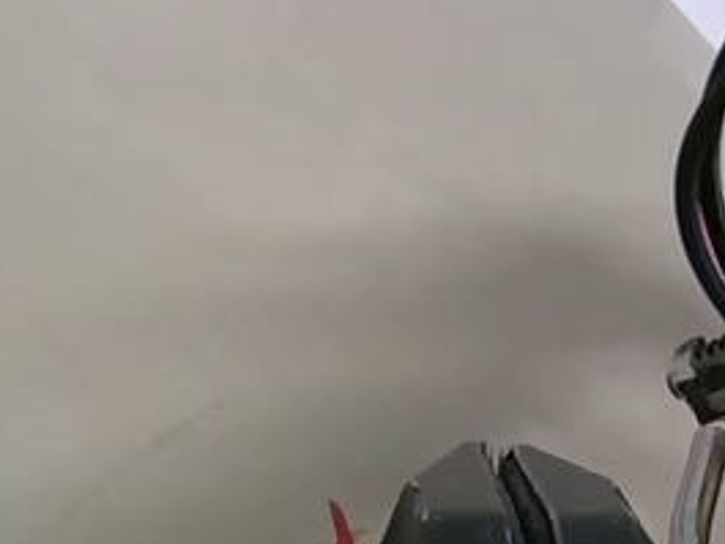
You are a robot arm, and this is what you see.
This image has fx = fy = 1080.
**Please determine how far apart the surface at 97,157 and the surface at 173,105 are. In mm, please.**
about 35 millimetres

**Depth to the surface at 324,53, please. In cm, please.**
about 33.0 centimetres

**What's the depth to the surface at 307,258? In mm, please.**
about 258 millimetres

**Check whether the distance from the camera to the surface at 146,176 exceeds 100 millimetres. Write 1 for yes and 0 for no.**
1

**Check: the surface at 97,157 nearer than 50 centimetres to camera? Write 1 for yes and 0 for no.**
1

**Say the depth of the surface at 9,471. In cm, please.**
about 16.8 centimetres

